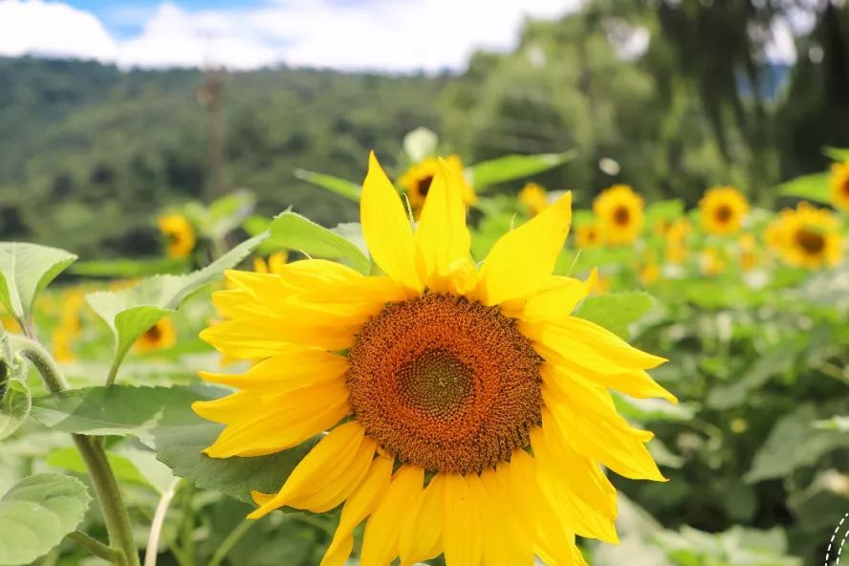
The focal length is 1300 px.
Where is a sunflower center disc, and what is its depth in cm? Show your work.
Pixel: (446, 383)
Endpoints: (352, 348), (540, 418)
Apparent span = sqrt((540 - 352)^2 + (418 - 348)^2) = 201 px
Physical span ≈ 9.2 cm
Depth = focal length * physical span / apparent span = 1300 * 9.2 / 201 = 59.5 cm
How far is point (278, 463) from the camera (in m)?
0.59
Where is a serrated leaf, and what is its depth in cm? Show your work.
Pixel: (167, 432)
Endpoints: (43, 398), (287, 474)
Apparent span = sqrt((287 - 43)^2 + (474 - 398)^2) = 256 px
Physical span ≈ 11.6 cm
Depth = focal length * physical span / apparent span = 1300 * 11.6 / 256 = 58.9 cm
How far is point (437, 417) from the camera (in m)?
0.60
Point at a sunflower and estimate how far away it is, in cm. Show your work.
Pixel: (438, 398)
Endpoints: (228, 277), (616, 501)
Apparent span = sqrt((616 - 228)^2 + (501 - 277)^2) = 448 px
Physical span ≈ 20.3 cm
Depth = focal length * physical span / apparent span = 1300 * 20.3 / 448 = 58.9 cm
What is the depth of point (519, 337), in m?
0.59
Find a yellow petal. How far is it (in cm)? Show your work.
Pixel: (272, 417)
Endpoints: (205, 450), (347, 402)
Apparent span = sqrt((347 - 205)^2 + (450 - 402)^2) = 150 px
Physical span ≈ 6.7 cm
Depth = focal length * physical span / apparent span = 1300 * 6.7 / 150 = 58.1 cm
